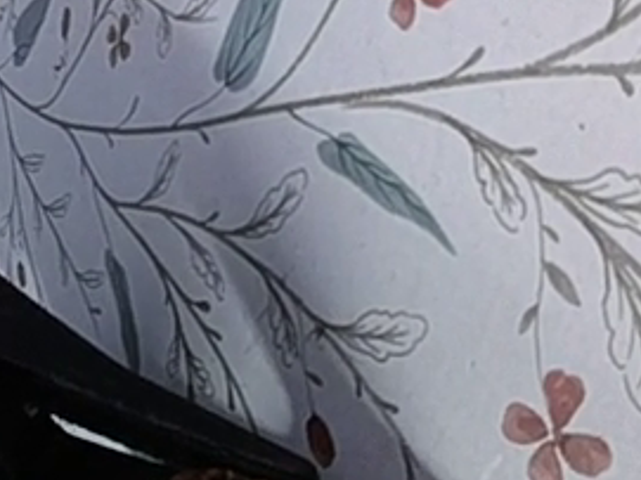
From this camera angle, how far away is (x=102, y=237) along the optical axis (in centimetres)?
17.6

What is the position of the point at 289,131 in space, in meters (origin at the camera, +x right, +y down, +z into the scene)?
(-0.005, -0.017, 0.127)

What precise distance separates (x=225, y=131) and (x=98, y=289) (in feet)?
0.192

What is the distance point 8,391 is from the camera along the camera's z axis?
0.116 metres

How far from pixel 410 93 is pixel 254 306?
0.153 ft

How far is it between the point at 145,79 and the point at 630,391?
117mm

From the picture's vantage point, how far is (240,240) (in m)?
0.137

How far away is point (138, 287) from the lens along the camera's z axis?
0.164 metres

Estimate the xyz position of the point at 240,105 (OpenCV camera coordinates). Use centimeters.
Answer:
(-1.4, -2.3, 13.8)

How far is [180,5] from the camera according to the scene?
15.3 centimetres

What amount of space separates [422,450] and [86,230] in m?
0.108

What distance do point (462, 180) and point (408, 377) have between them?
2.7cm

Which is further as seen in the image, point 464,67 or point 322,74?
point 322,74

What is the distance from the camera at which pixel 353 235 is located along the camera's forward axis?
0.379ft

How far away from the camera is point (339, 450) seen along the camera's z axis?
11.7 cm

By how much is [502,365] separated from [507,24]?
4.1 cm

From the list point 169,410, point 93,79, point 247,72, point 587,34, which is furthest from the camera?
point 93,79

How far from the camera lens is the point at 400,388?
4.25 inches

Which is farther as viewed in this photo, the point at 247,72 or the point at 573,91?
the point at 247,72

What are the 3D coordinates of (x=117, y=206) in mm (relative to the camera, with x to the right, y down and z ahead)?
(-44, -7, 171)

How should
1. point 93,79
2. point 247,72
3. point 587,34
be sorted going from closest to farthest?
point 587,34 < point 247,72 < point 93,79

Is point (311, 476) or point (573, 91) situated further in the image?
point (311, 476)

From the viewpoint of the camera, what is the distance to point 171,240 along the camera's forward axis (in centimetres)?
15.4
